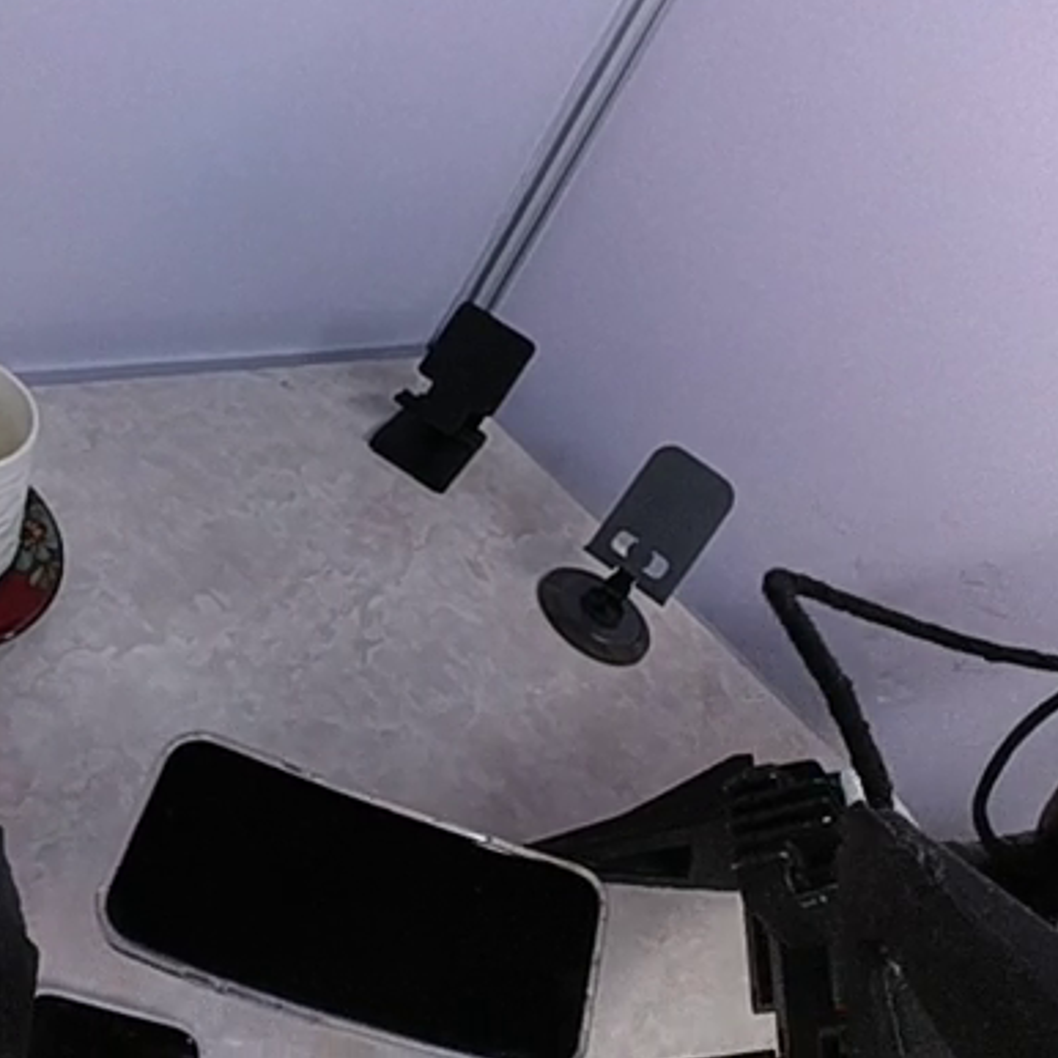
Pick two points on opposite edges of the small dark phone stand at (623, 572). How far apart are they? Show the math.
Real span ≈ 15.5 cm
Endpoints: (572, 645), (701, 464)
Span in the image = sqrt((701 - 572)^2 + (645 - 464)^2) = 222 px
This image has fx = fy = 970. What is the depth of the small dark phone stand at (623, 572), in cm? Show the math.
Distance = focal length * real span / span in the image = 970 * 15.5 / 222 = 67.7 cm
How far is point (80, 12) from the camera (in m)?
0.498
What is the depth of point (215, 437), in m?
0.665
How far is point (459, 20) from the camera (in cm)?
70.1
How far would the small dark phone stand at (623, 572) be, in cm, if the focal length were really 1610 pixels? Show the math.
Distance = focal length * real span / span in the image = 1610 * 15.5 / 222 = 112.4 cm
